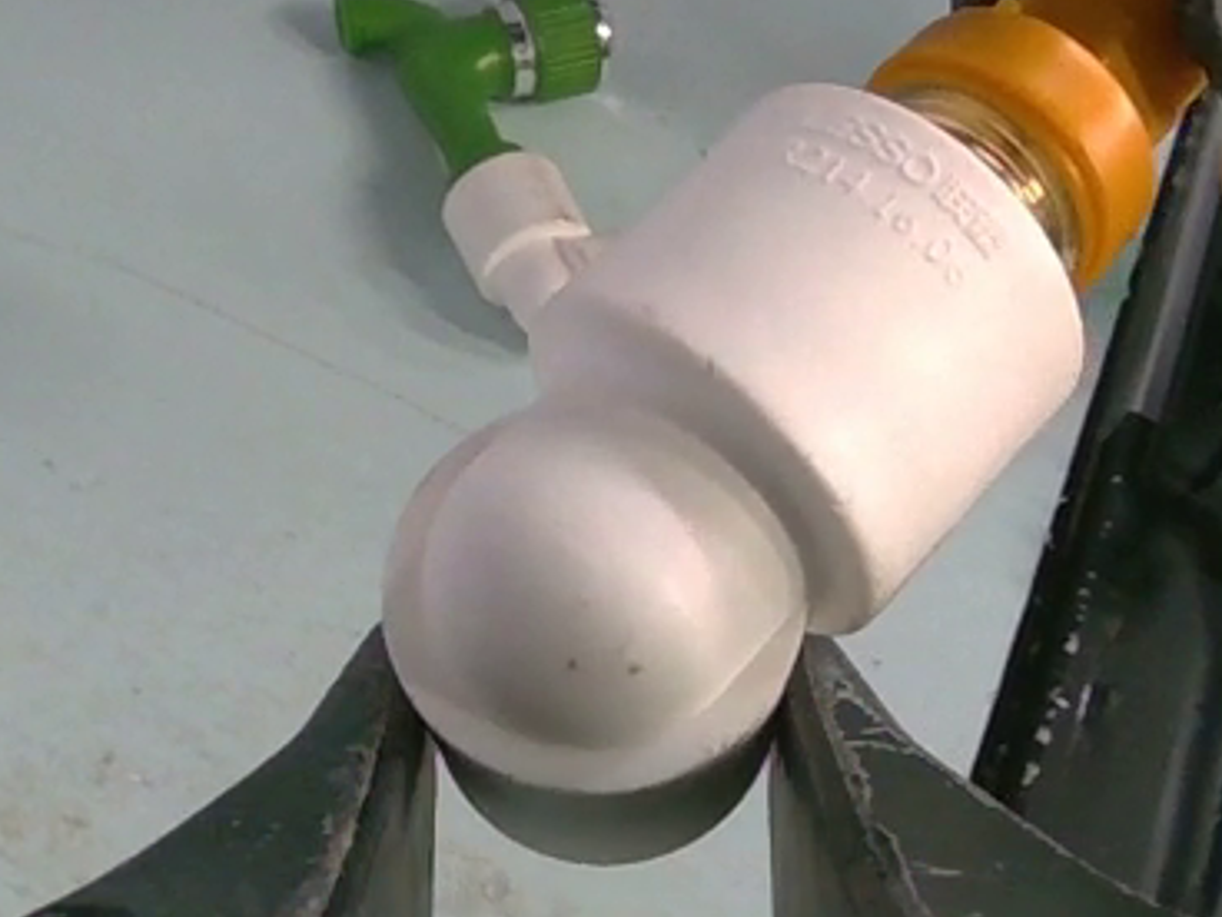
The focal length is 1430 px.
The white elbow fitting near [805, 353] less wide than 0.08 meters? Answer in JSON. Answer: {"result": true}
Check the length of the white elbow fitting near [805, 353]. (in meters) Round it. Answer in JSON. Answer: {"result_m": 0.06}
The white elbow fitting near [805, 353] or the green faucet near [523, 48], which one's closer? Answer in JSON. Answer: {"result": "white elbow fitting"}
